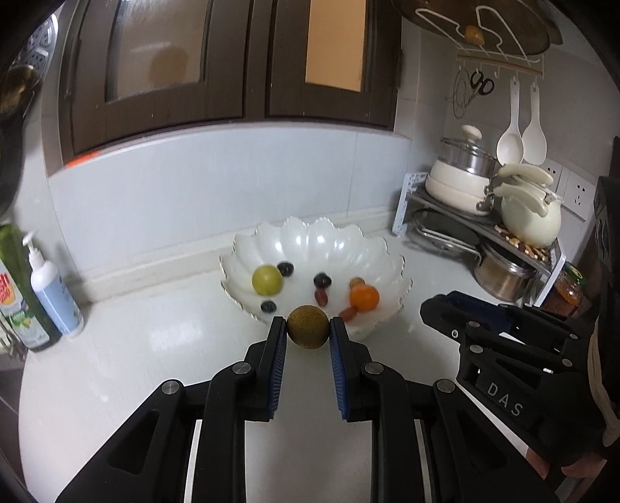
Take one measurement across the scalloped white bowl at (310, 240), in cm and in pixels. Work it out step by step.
Actual size ~ 27.8 cm
Edge pixels: (219, 257), (409, 291)
Apparent size = sqrt((409 - 219)**2 + (291 - 257)**2) = 193 px
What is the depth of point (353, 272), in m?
0.423
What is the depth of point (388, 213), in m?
0.597
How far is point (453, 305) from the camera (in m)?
0.142
